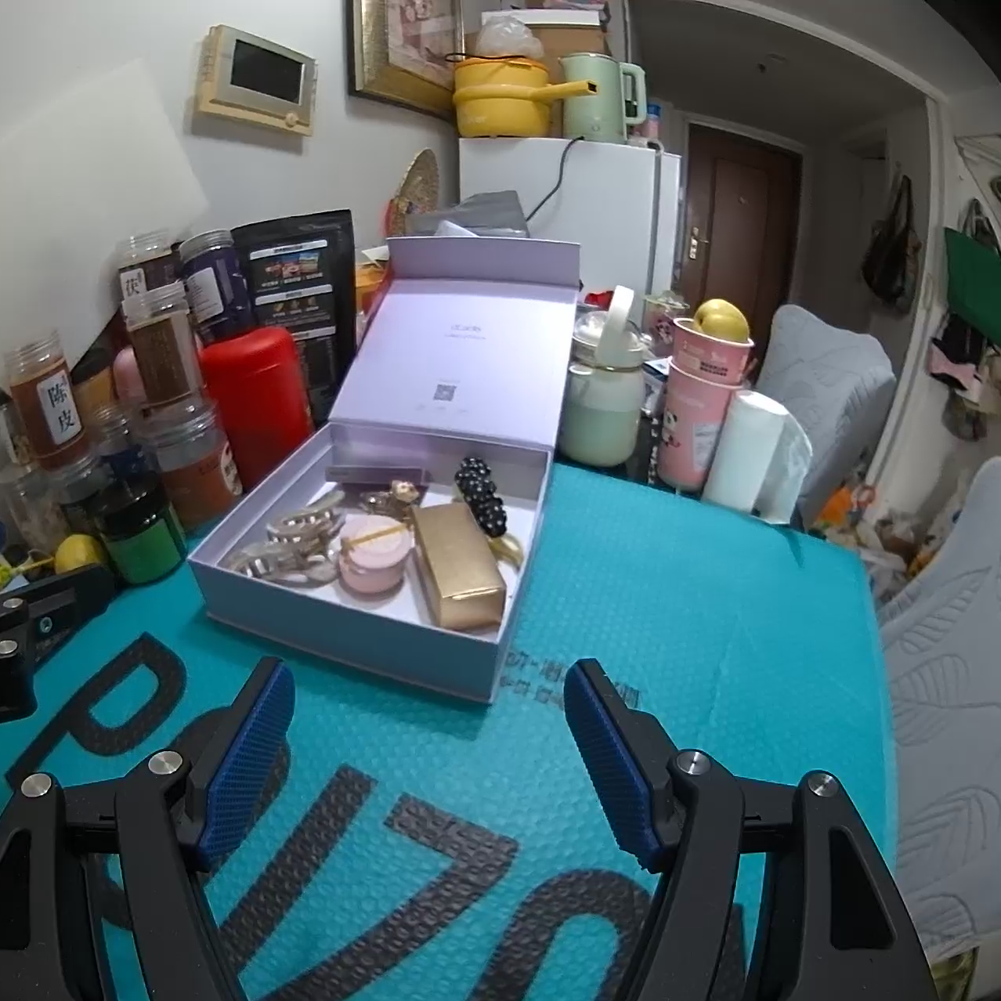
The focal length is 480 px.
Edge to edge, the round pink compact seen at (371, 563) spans 48 millimetres.
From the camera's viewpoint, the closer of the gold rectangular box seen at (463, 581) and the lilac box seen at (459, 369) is the gold rectangular box.
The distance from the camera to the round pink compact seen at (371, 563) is 334 millimetres.
